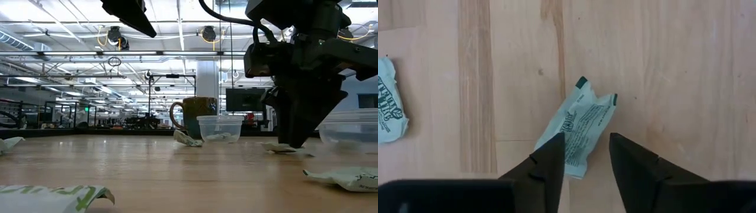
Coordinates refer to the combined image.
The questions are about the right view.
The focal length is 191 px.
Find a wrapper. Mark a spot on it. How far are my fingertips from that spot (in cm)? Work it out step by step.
Where the fingertips would meet: pixel (587, 140), depth ≈ 10.9 cm
Wrapper: pixel (576, 156), depth ≈ 10.4 cm
Forward = object depth − fingertip depth = 10.4 − 10.9 = -0.5 cm
Right of the fingertips ≈ -0.7 cm
Down from the fingertips ≈ 0.8 cm
Total distance = √(forward² + right² + down²) = √((-0.5)² + (-0.7)² + 0.8²) = 1.2 cm
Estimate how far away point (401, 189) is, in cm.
3.4
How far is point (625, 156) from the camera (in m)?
0.082
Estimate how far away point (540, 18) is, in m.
0.115
